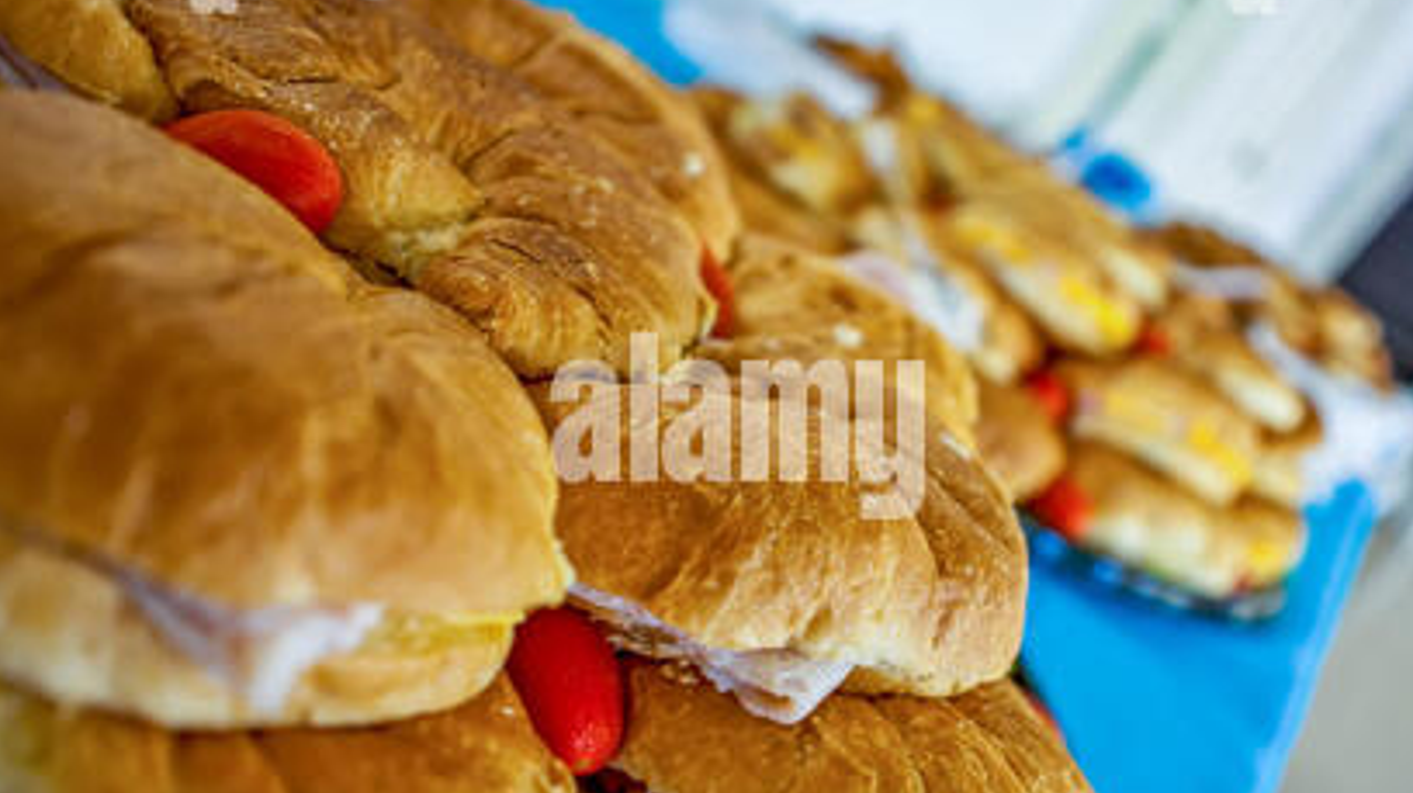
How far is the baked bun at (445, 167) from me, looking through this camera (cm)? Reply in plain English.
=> The baked bun at (445, 167) is at a depth of 26.7 cm.
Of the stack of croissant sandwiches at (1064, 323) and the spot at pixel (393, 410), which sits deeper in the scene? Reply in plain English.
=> Between the stack of croissant sandwiches at (1064, 323) and the spot at pixel (393, 410), the greater distance from the camera belongs to the stack of croissant sandwiches at (1064, 323).
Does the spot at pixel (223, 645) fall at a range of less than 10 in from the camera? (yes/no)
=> Yes.
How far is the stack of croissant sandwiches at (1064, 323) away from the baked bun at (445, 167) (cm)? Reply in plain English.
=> The baked bun at (445, 167) lies at a distance from the stack of croissant sandwiches at (1064, 323) of about 35.5 cm.
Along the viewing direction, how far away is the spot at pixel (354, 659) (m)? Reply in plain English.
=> The spot at pixel (354, 659) sits 0.195 m from the camera.
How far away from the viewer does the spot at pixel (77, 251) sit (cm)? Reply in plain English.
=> The distance between the lens and the spot at pixel (77, 251) is 18.4 cm.
